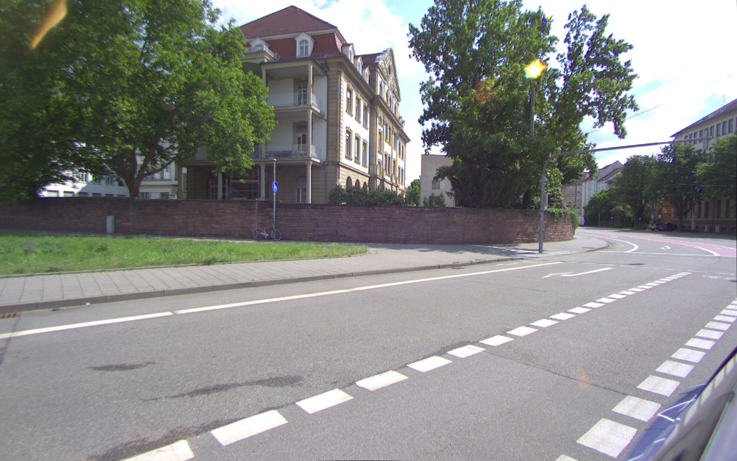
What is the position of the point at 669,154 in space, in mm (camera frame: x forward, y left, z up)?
(66771, -53591, 12017)

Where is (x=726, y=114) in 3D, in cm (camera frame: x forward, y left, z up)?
(6450, -6152, 1823)

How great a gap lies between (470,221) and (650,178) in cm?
7439

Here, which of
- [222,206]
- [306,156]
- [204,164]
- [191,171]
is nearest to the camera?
[222,206]

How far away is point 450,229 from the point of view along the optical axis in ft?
79.5

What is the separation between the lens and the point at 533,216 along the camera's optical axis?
27555mm

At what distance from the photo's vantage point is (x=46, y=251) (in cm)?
1295

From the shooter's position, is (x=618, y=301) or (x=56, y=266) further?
(x=56, y=266)

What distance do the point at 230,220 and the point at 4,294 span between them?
53.5ft

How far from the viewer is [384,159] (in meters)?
50.7

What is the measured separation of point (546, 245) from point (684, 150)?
59824 millimetres

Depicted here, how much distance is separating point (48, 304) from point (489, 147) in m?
21.7

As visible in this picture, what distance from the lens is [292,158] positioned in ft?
107

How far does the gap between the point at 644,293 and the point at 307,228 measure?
17.4 meters

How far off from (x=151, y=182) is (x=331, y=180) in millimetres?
48254

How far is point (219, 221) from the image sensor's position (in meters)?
23.4

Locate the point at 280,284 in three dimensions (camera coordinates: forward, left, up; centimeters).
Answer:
(941, 205, -138)

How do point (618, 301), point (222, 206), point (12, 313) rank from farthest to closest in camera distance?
point (222, 206), point (618, 301), point (12, 313)

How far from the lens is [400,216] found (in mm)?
23301

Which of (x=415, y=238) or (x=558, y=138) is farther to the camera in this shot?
(x=558, y=138)

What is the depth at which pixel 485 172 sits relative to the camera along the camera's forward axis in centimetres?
2380

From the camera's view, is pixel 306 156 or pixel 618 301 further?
pixel 306 156

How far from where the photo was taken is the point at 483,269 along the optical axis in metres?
13.1
